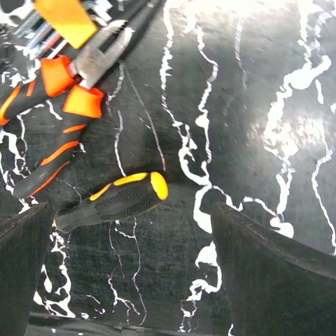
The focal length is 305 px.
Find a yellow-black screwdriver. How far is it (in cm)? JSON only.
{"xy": [117, 199], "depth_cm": 18.8}
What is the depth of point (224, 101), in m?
0.175
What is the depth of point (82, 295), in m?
0.258
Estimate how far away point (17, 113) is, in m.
0.190
